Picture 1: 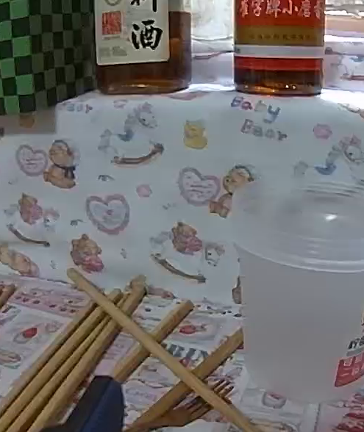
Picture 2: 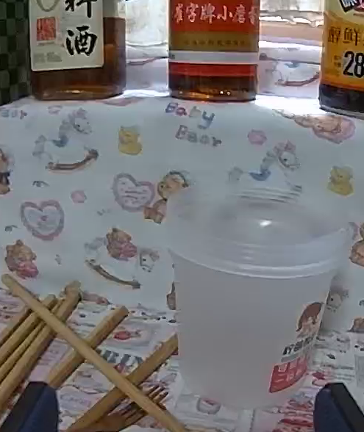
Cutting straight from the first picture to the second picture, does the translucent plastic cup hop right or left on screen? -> left
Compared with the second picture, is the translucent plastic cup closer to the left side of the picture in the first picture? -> no
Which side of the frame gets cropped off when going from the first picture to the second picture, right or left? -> left
